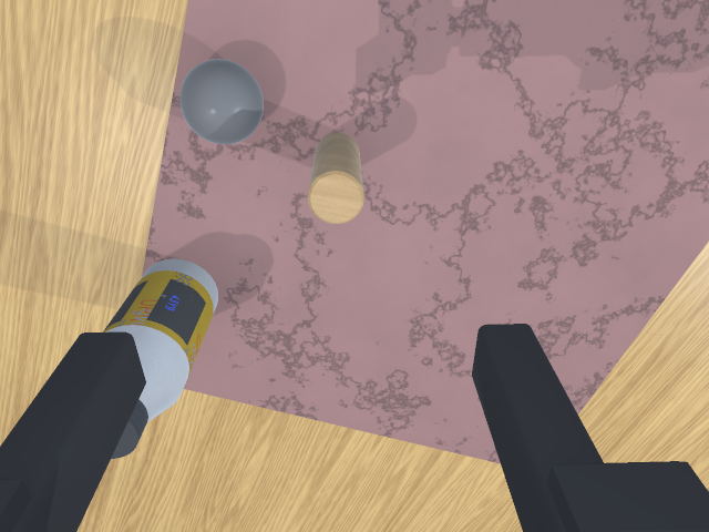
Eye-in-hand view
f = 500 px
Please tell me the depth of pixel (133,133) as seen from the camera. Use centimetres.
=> Maybe 27.4 cm.
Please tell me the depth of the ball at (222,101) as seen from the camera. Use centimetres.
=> Maybe 22.9 cm.
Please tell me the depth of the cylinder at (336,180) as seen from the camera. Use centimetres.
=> Maybe 21.7 cm.
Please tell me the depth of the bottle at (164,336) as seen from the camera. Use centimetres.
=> Maybe 25.0 cm.
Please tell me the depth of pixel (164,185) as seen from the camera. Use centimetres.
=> Maybe 28.8 cm.
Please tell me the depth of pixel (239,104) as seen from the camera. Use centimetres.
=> Maybe 23.2 cm.
